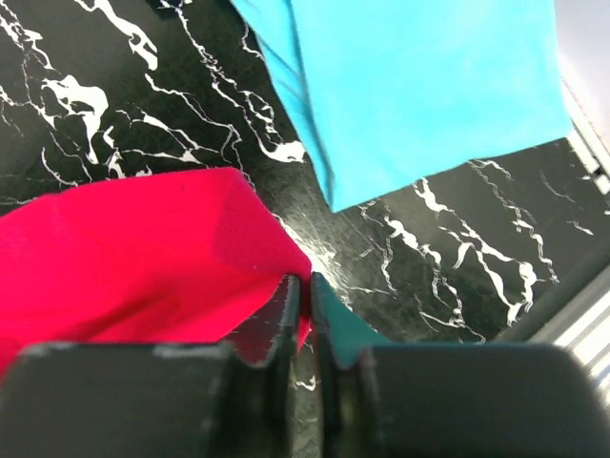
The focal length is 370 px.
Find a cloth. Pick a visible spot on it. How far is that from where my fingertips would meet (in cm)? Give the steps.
Where the fingertips would meet: pixel (304, 281), depth ≈ 14.9 cm
Cloth: pixel (398, 91), depth ≈ 24.0 cm
Forward = object depth - fingertip depth = 24.0 - 14.9 = 9.1 cm
Right of the fingertips ≈ 6.0 cm
Down from the fingertips ≈ -11.1 cm
Total distance = √(forward² + right² + down²) = √(9.1² + 6.0² + (-11.1)²) = 15.6 cm
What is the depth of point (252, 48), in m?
0.254
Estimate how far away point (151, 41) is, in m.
0.243
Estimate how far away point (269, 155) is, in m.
0.266
